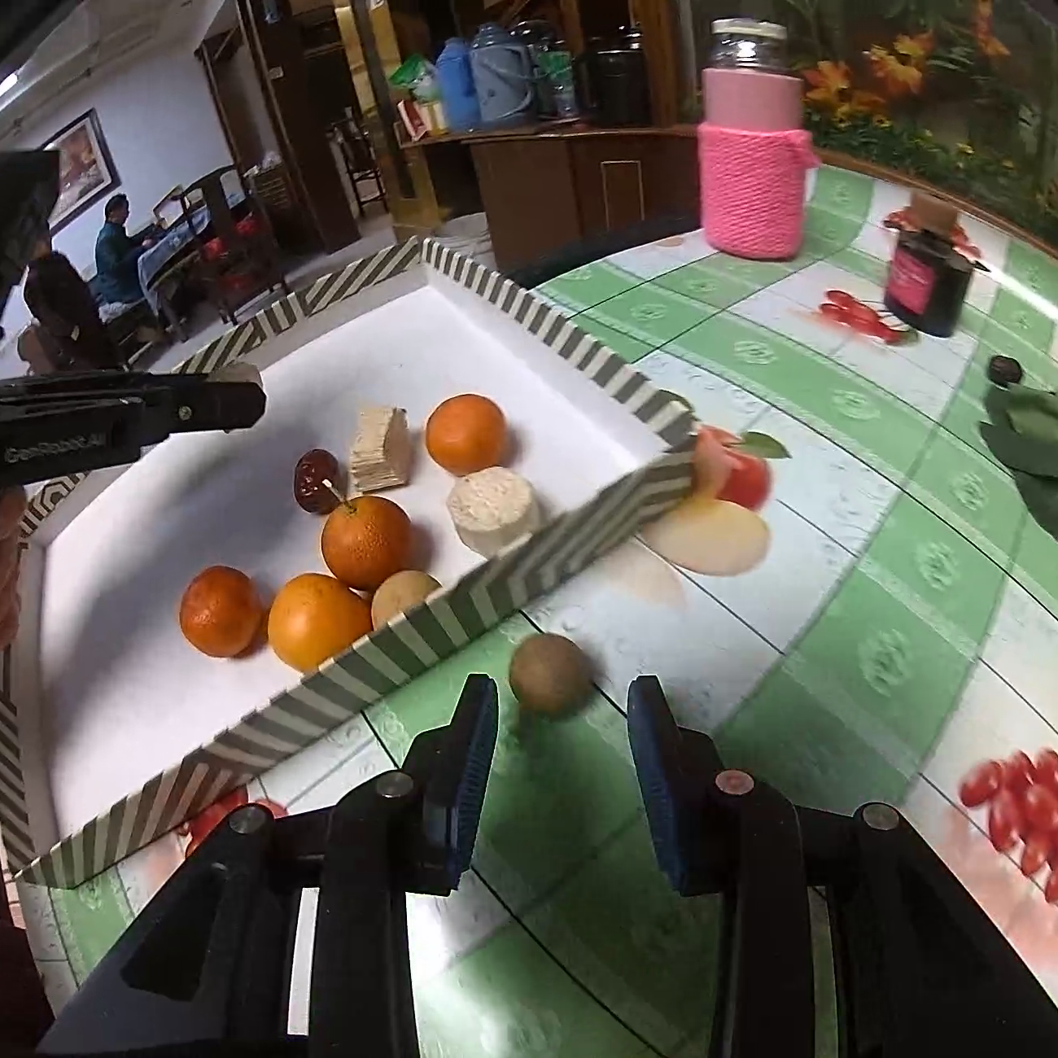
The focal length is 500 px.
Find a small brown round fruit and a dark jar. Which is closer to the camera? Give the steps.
Small brown round fruit: pixel (550, 674), depth ≈ 12.9 cm
Dark jar: pixel (926, 277), depth ≈ 20.7 cm
Comparison: 12.9 < 20.7
Answer: small brown round fruit
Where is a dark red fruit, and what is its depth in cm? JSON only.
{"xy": [318, 481], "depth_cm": 17.8}
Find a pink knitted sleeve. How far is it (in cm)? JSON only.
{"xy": [755, 176], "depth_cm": 23.9}
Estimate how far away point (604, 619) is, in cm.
15.5
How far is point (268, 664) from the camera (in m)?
0.152
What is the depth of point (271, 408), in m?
0.228
